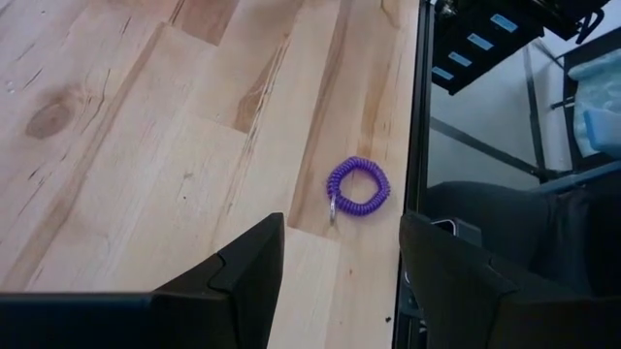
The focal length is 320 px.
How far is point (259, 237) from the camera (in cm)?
8.5
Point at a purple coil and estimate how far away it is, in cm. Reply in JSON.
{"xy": [354, 208], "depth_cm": 23.5}
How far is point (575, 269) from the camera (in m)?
0.518
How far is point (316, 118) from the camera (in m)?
0.257
